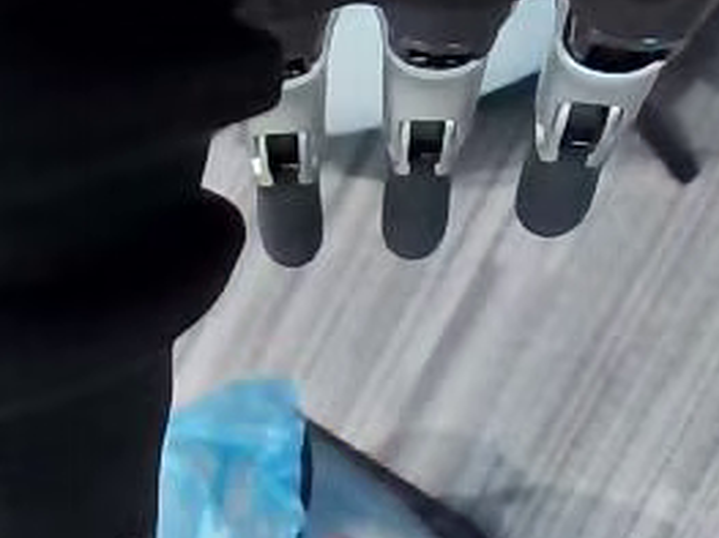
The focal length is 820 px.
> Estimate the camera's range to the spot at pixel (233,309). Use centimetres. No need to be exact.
around 114 centimetres
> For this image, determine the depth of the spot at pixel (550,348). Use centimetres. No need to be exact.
around 72 centimetres
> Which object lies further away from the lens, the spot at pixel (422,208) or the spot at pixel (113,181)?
the spot at pixel (422,208)
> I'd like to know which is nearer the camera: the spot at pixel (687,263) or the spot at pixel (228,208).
the spot at pixel (228,208)
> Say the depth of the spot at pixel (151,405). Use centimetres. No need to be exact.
around 6 centimetres
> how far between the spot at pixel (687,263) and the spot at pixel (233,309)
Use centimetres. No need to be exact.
around 64 centimetres
